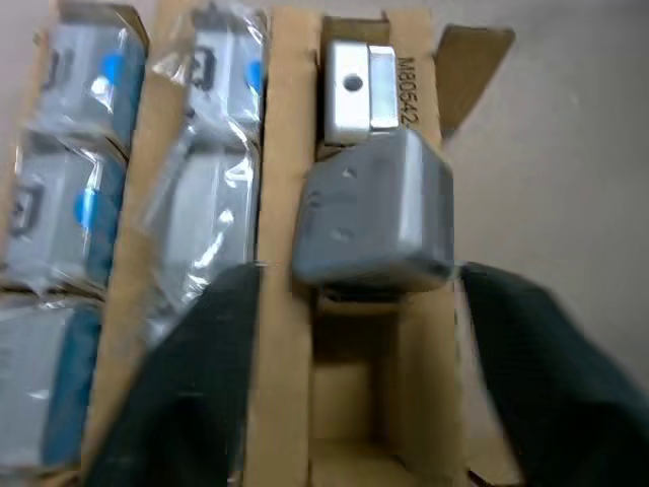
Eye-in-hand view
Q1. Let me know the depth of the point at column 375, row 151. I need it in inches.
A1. 4.2 in

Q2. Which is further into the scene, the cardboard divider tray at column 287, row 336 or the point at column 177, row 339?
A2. The cardboard divider tray at column 287, row 336

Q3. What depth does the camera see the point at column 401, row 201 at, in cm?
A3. 9.4 cm

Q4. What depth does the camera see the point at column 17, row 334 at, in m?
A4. 0.100 m

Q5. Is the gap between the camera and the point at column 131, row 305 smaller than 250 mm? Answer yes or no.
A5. Yes

